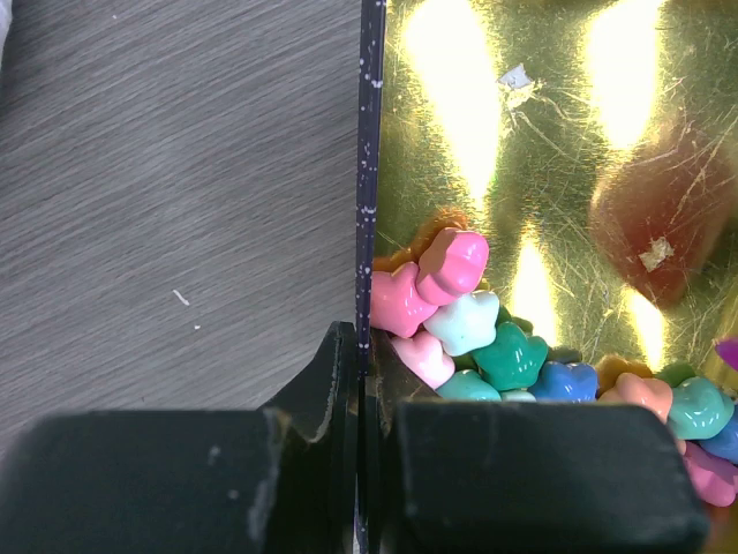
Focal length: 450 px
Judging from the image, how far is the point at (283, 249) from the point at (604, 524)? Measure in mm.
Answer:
220
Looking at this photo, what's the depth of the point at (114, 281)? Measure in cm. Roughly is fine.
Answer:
24
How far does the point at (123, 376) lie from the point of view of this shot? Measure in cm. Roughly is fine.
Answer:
24
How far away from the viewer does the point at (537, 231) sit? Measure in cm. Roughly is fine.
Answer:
18
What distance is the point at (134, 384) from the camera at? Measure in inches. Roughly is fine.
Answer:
10
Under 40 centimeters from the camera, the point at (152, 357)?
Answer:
yes
